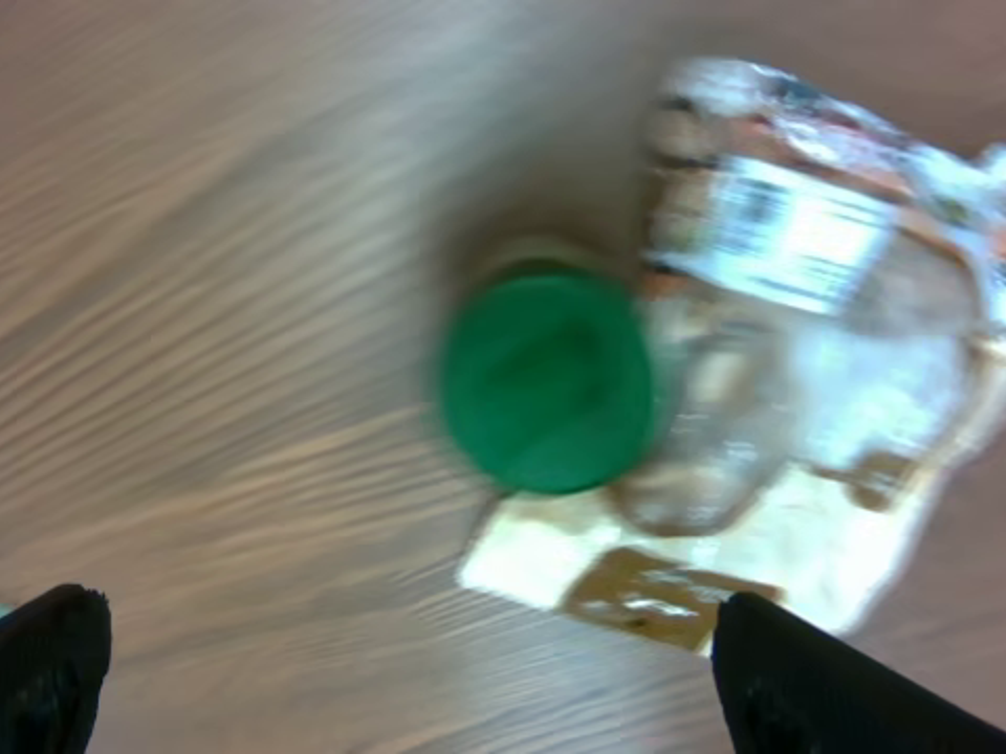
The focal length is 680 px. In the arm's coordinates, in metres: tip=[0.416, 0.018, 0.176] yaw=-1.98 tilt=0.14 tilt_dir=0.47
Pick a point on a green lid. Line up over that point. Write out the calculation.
Green lid: at (548, 367)
Going straight down, the gripper lands at: (454, 383)
Gap right in the image ≈ 0.026 m
Gap up in the image ≈ 0.006 m
Image right, in the arm's axes = (cos(yaw), sin(yaw)) = (cos(-1.98), sin(-1.98)) = (-0.398, -0.917)
Image up, in the arm's axes = (-sin(yaw), cos(yaw)) = (0.917, -0.398)
Move = gap right * image right + gap up * image up = 0.026 * (-0.398, -0.917) + 0.006 * (0.917, -0.398) = (-0.005, -0.026) m
New position = tip + move = (0.416, 0.018) + (-0.005, -0.026) = (0.411, -0.008) m
Length of the move = sqrt((-0.005)^2 + (-0.026)^2) = 0.026 m
Lined up before moving (within 0.02 m)? 0.026 >= 0.02, so no
